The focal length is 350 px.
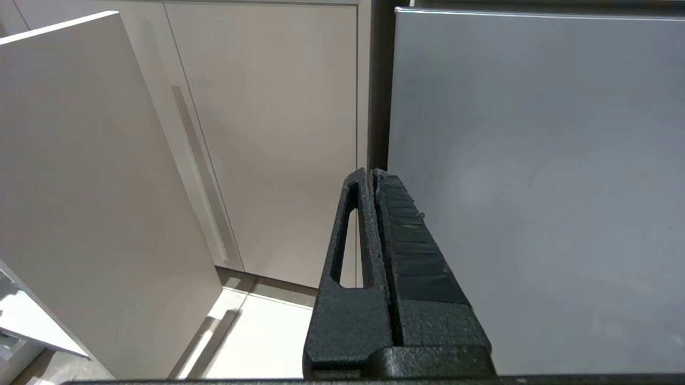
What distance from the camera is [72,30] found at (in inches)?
17.24

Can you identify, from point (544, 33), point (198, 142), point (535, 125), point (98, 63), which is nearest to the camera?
point (544, 33)

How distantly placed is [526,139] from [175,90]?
0.580 m

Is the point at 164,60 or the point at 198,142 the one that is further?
the point at 198,142

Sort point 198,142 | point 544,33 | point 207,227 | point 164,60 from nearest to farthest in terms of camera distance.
1. point 544,33
2. point 164,60
3. point 198,142
4. point 207,227

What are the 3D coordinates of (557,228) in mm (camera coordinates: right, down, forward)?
(297, 46, 473)

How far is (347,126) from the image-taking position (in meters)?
0.569

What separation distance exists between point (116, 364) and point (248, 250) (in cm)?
34.7

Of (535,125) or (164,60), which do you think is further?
(164,60)

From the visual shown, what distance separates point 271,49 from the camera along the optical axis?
52.5cm

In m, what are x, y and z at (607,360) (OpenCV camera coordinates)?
(0.471, 0.295, 0.607)

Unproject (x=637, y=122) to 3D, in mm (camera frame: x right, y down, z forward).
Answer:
(319, -79, 368)

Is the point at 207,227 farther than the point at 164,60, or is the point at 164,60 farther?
the point at 207,227

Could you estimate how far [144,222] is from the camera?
606mm

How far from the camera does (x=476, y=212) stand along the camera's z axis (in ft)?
1.627

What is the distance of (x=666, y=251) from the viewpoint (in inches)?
17.60

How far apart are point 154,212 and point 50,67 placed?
0.278 metres

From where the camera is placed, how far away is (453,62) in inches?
15.28

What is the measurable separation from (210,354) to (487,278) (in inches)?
26.46

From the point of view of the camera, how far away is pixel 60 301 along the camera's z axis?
481 mm

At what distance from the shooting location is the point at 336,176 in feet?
2.092

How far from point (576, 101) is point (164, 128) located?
2.265 ft

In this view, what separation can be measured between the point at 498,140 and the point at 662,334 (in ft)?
1.424
